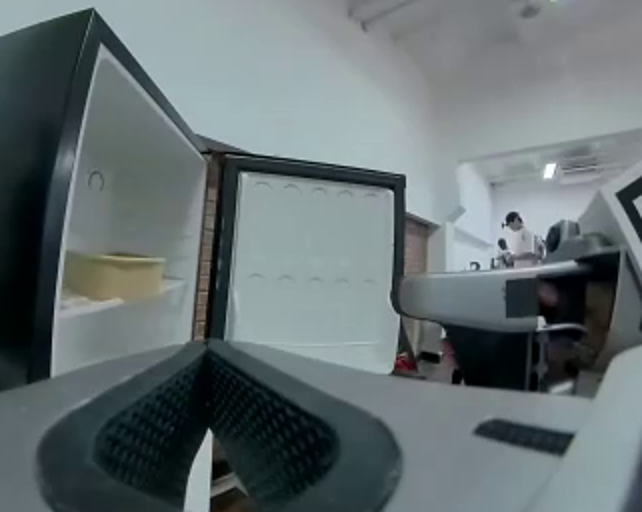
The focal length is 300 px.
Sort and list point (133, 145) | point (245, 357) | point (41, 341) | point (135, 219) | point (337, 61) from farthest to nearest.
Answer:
point (337, 61) > point (135, 219) > point (133, 145) > point (41, 341) > point (245, 357)

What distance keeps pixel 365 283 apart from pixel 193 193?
0.385m

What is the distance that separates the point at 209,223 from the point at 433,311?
18.29 inches

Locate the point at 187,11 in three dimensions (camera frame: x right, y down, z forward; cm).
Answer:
(-42.7, -90.4, 80.1)

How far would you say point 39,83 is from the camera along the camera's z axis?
13.2 cm

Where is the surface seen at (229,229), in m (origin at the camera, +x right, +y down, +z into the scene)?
(-0.165, -0.046, 0.538)

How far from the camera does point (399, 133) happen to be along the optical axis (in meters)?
2.447

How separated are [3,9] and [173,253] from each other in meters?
0.839

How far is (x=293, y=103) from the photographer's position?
133.2cm

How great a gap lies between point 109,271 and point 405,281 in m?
0.277

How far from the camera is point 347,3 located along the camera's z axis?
72.63 inches

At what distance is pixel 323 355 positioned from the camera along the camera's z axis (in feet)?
1.966

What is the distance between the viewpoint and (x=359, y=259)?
0.647 metres

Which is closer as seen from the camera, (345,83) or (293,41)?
(293,41)

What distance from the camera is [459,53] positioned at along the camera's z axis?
2965 mm

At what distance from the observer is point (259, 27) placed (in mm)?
1121

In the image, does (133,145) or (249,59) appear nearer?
(133,145)

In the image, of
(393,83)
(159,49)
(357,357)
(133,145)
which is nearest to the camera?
(133,145)

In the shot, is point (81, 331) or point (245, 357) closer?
point (245, 357)

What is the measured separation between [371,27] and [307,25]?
38.16 inches

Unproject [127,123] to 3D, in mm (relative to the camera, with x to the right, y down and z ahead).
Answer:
(-243, -169, 306)

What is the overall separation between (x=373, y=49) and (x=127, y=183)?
2344 mm

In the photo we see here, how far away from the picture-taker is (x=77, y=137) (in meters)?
0.155
